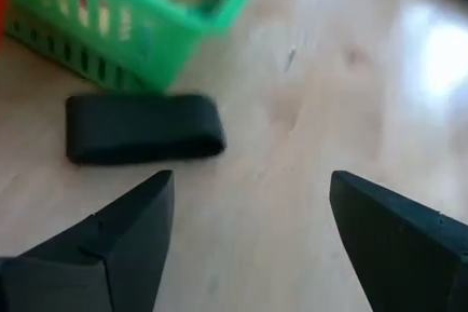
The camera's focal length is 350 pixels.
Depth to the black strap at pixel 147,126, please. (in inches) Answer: 4.6 in
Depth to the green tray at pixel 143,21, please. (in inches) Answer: 3.8 in
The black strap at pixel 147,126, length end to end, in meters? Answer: 0.053 m
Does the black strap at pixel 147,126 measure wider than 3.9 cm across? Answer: no
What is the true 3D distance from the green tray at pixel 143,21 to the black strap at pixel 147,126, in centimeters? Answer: 3.6 cm
